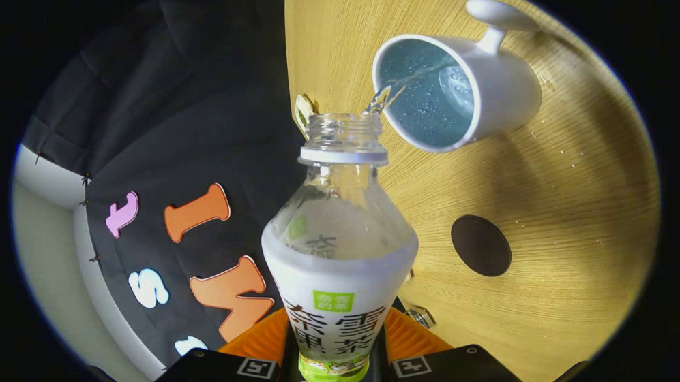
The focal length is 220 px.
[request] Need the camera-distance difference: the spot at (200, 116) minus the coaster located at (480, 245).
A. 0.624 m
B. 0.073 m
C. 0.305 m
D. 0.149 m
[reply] A
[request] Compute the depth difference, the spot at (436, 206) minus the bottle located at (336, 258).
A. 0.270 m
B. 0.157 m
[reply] A
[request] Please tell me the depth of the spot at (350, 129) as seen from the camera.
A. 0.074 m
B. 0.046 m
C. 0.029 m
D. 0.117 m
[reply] A
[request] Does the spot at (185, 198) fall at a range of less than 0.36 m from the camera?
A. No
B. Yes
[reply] A
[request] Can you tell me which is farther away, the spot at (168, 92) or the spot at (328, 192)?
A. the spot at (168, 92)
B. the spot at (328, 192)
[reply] A
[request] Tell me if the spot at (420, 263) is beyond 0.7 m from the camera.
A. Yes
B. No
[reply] B
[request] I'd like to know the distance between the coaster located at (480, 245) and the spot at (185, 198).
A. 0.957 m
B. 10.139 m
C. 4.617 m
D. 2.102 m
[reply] A
